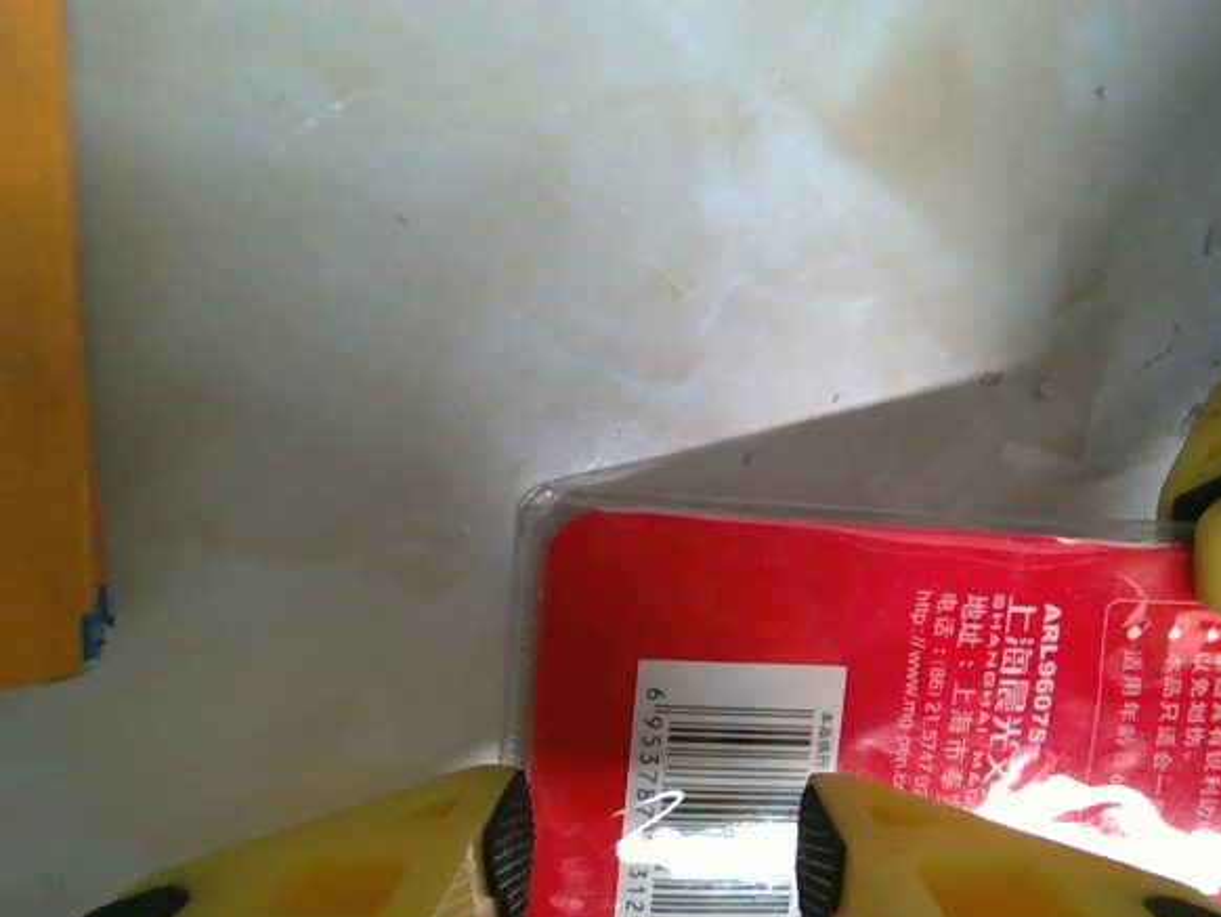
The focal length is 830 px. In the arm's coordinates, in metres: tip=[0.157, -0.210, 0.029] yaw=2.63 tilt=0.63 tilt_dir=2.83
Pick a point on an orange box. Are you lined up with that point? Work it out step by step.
Orange box: at (38, 355)
Going straight down, the gripper lands at: (625, 774)
Gap right in the picture ≈ -0.047 m
Gap up in the picture ≈ 0.054 m
Picture right, in the arm's axes = (cos(yaw), sin(yaw)) = (cos(2.63), sin(2.63)) = (-0.872, 0.490)
Picture up, in the arm's axes = (-sin(yaw), cos(yaw)) = (-0.490, -0.872)
Move = gap right × picture right + gap up × picture up = -0.047 × (-0.872, 0.490) + 0.054 × (-0.490, -0.872) = (0.015, -0.070) m
Goal = tip + move = (0.157, -0.210) + (0.015, -0.070) = (0.172, -0.280) m
Distance to move = √(0.015² + (-0.070)²) = 0.072 m
Lined up (within 0.02 m)? 0.072 ≥ 0.02, so no
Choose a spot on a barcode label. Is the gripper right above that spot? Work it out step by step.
Barcode label: at (739, 808)
Going straight down, the gripper lands at: (625, 774)
Gap right in the picture ≈ 0.013 m
Gap up in the picture ≈ -0.007 m
Picture right, in the arm's axes = (cos(yaw), sin(yaw)) = (cos(2.63), sin(2.63)) = (-0.872, 0.490)
Picture up, in the arm's axes = (-sin(yaw), cos(yaw)) = (-0.490, -0.872)
Move = gap right × picture right + gap up × picture up = 0.013 × (-0.872, 0.490) + (-0.007) × (-0.490, -0.872) = (-0.008, 0.012) m
Goal = tip + move = (0.157, -0.210) + (-0.008, 0.012) = (0.149, -0.198) m
Distance to move = √((-0.008)² + 0.012²) = 0.014 m
Lined up (within 0.02 m)? 0.014 < 0.02, so yes
